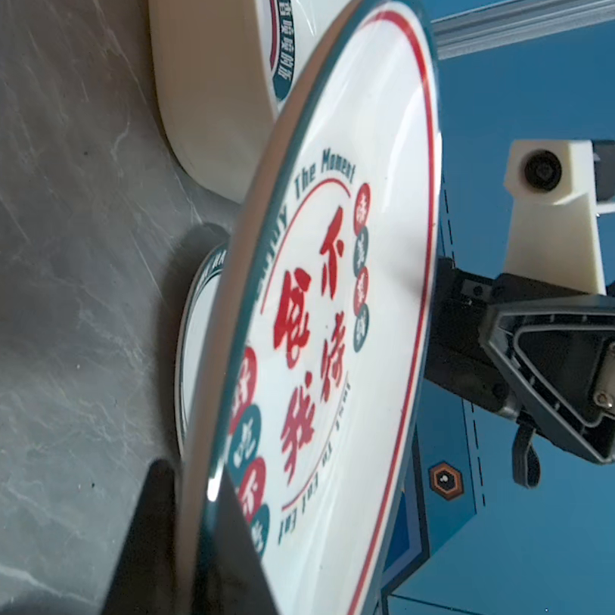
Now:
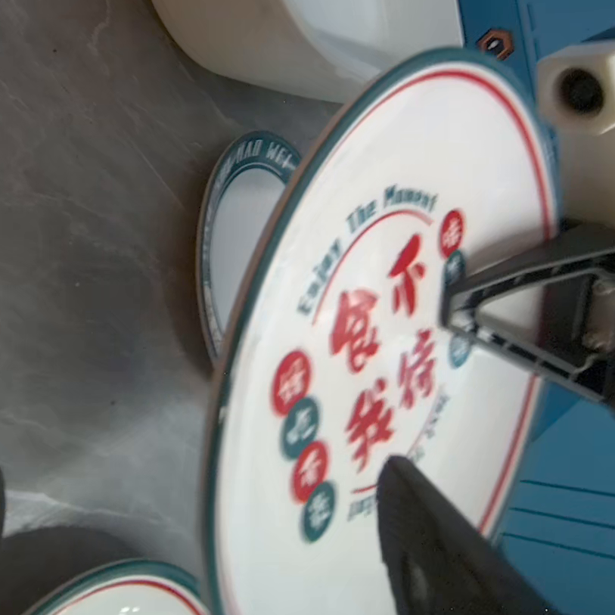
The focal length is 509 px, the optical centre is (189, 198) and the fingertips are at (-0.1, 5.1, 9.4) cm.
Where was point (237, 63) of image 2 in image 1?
[219, 178]
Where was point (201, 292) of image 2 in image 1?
[178, 386]
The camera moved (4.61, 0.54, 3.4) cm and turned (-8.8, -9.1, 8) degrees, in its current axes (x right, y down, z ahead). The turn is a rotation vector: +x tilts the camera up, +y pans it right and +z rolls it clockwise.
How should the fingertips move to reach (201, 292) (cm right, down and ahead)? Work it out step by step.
In image 1: (178, 386)
Lens distortion: small
Corrected for the turn = (178, 386) rotated by (8.8, 9.1, -8) degrees = (278, 297)
Parallax in x = 278 - 201 = 77 px
Pixels from centre = 278 - 189 = 89 px
Depth = (focal length · move right - pixels from centre · move ahead) / parallax = (509 · 4.61 - 89 · 3.4) / 77 = (2346.49 - 302.6) / 77 = 2043.89 / 77 = 26.5 cm
Right of the camera ≈ 0.7 cm
Down from the camera ≈ 4.6 cm
Offset = (right, down, depth) - fingertips = (0.7, 4.6, 26.5) - (-0.1, 5.1, 9.4) = (0.8, -0.5, 17.1) cm
Is that point where the fingertips would close? no
